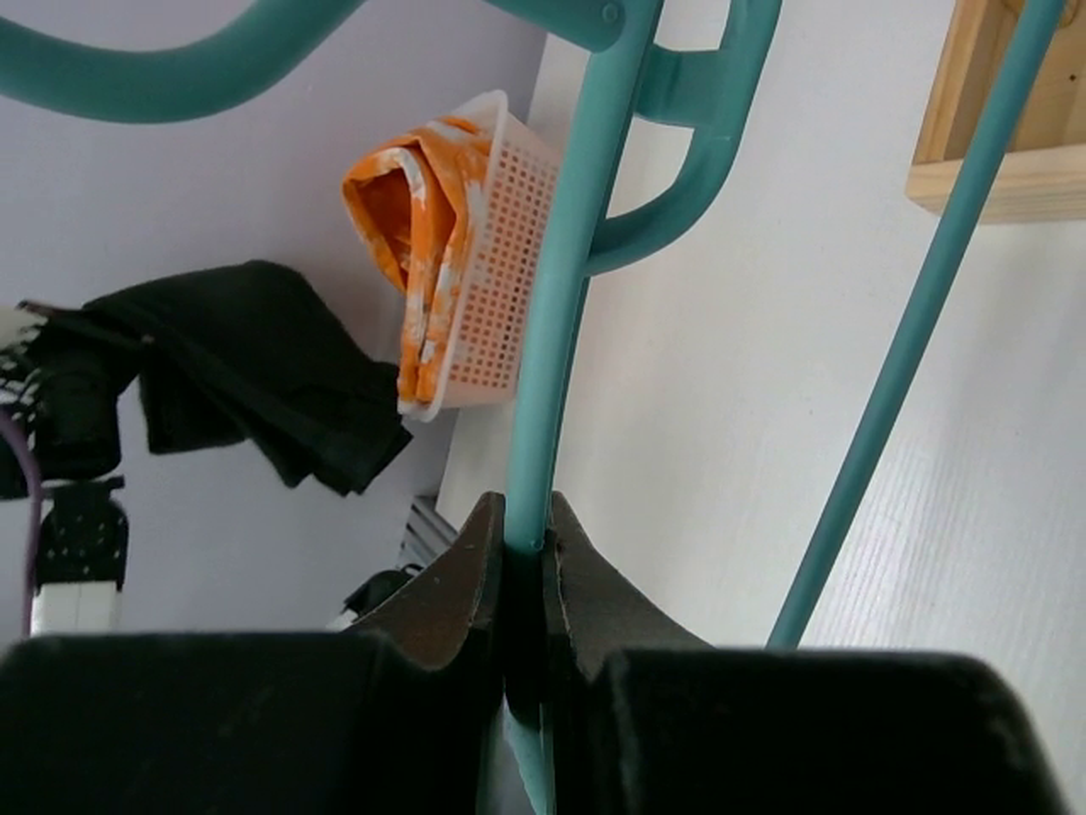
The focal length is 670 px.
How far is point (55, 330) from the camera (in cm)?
53.4
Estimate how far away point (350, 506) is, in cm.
92.8
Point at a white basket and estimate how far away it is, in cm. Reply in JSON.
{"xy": [481, 365], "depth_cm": 70.2}
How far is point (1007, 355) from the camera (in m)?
0.33
